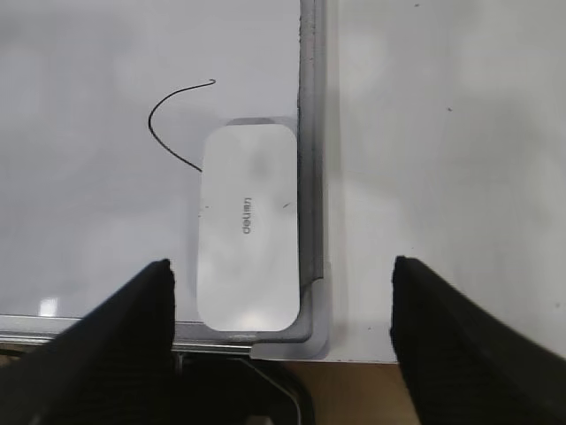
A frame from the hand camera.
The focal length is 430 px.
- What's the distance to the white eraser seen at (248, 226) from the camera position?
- 261 mm
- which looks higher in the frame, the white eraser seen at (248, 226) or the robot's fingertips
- the white eraser seen at (248, 226)
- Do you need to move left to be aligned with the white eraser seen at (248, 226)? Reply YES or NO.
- YES
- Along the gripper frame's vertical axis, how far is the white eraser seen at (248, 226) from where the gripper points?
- 51 mm down
